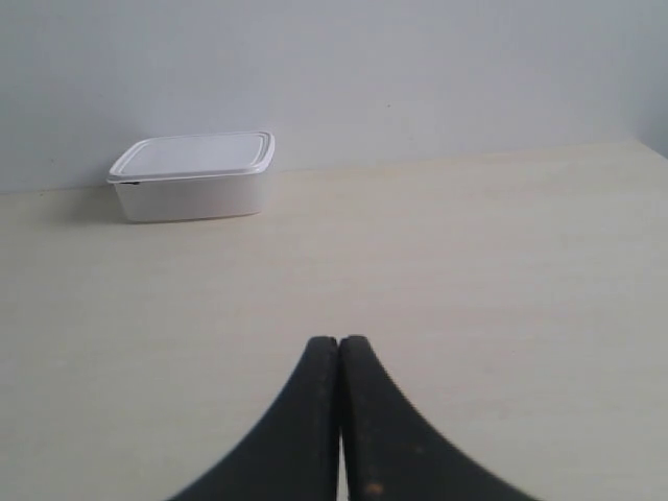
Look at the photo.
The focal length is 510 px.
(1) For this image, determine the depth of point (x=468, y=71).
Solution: 65.6 cm
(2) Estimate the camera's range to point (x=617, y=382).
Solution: 35.6 cm
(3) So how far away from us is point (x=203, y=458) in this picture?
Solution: 32.8 cm
